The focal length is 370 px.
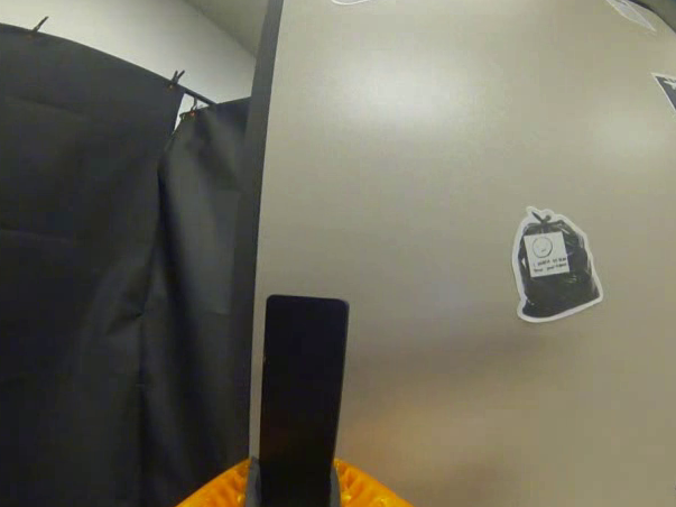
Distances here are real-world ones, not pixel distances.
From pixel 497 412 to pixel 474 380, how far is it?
0.81 inches

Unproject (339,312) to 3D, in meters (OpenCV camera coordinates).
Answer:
(0.001, 0.023, 0.122)

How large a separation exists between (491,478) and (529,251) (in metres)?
0.119

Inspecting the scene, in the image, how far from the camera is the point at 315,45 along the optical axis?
0.186m

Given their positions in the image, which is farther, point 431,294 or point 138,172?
point 138,172

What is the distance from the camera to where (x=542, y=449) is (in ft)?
0.408

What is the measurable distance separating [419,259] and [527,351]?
0.217ft

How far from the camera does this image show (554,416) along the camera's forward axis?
0.126m

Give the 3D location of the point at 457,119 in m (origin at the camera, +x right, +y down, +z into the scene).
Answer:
(0.060, -0.075, 0.158)

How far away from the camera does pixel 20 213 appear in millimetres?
406

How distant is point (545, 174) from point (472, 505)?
0.181 m

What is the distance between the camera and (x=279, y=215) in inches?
6.81

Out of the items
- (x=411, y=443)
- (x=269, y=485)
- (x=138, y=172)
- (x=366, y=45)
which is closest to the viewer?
(x=269, y=485)

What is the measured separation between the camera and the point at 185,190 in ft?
1.793

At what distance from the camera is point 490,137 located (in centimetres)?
15.3

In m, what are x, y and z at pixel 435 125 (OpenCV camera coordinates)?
(0.048, -0.071, 0.161)

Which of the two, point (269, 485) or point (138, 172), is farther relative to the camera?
point (138, 172)

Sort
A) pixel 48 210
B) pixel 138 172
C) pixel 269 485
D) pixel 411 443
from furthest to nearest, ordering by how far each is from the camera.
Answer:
pixel 138 172 > pixel 48 210 > pixel 411 443 > pixel 269 485

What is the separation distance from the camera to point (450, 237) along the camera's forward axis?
0.497 feet

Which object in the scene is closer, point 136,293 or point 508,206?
point 508,206

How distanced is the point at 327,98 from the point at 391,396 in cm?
17.1

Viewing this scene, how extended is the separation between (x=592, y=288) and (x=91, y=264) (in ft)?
2.116

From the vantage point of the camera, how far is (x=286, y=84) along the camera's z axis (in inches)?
7.30
